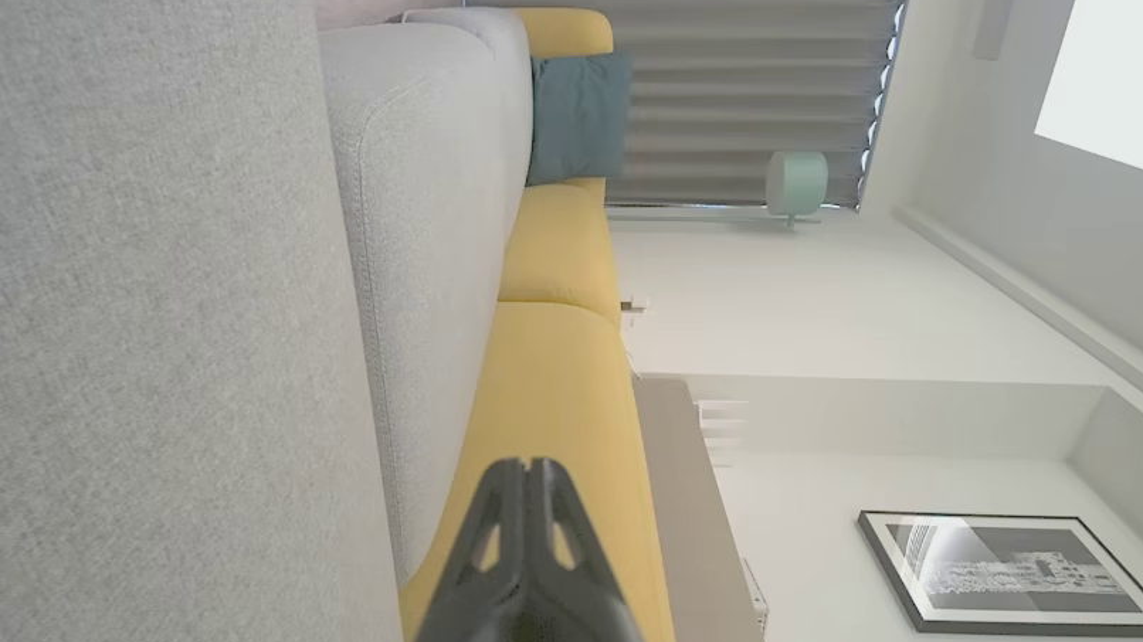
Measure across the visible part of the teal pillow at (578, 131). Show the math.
Real span ≈ 42.2 cm
Opposite edges: (577, 175), (582, 57)
Span in pixels = sqrt((582 - 577)^2 + (175 - 57)^2) = 118 px
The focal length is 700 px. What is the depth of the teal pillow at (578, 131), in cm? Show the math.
Depth = focal length * real span / span in pixels = 700 * 42.2 / 118 = 250.3 cm
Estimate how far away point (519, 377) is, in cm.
139.8
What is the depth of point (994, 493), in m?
2.039
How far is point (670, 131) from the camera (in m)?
3.507
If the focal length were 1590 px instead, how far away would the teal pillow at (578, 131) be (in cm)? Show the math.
Depth = focal length * real span / span in pixels = 1590 * 42.2 / 118 = 568.6 cm
